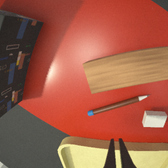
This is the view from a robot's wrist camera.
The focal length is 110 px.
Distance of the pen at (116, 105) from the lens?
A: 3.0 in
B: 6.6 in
B
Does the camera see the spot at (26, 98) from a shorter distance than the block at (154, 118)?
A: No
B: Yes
A
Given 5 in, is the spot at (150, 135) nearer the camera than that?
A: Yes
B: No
B
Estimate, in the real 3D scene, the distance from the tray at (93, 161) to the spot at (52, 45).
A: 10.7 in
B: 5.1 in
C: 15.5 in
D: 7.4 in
A
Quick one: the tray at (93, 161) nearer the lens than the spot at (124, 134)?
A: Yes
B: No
B
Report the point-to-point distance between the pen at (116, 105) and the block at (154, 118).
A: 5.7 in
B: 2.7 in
B
